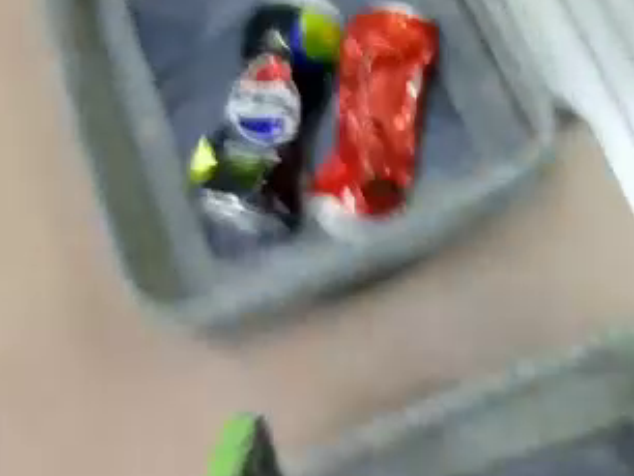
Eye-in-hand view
Measure how far pixel x=96, y=106 and pixel x=315, y=141 are from each other. Measure in m.
Answer:
0.126 m
Measure how far pixel x=77, y=61 and pixel x=63, y=42 are from each other. Measure in m.
Answer:
0.016 m
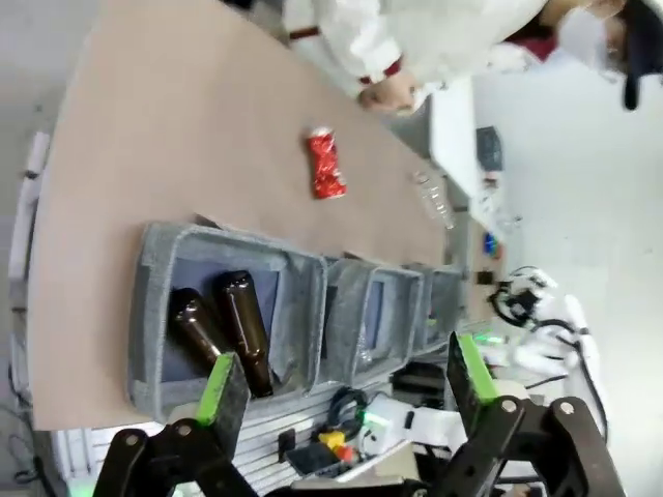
Measure how far pixel x=499, y=206 and pixel x=117, y=367 are from each other. Measure in m.
Answer:
2.846 m
Measure how far pixel x=149, y=36 and pixel x=624, y=396 are from each other. Measure in m.
Answer:
4.143 m
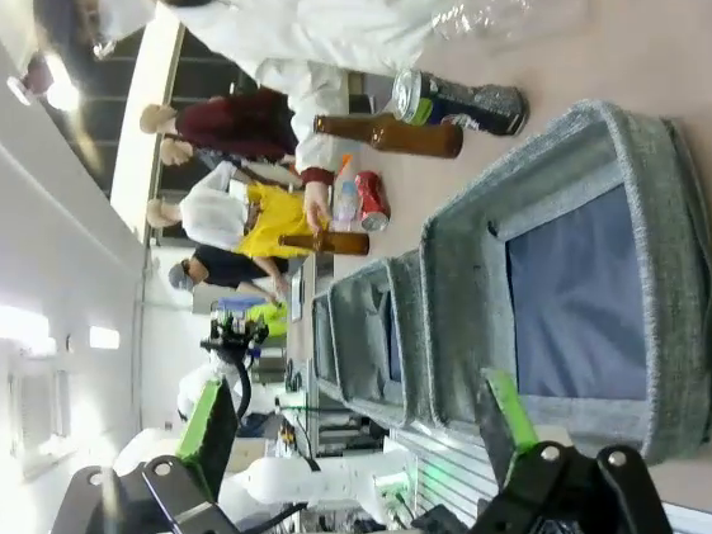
Measure how far pixel x=550, y=8 and pixel x=305, y=296 are from each other. Measure in m.
Answer:
2.449 m
Measure how far pixel x=62, y=192 and pixel x=116, y=411 are from each other. Measure in m.
Answer:
2.221 m
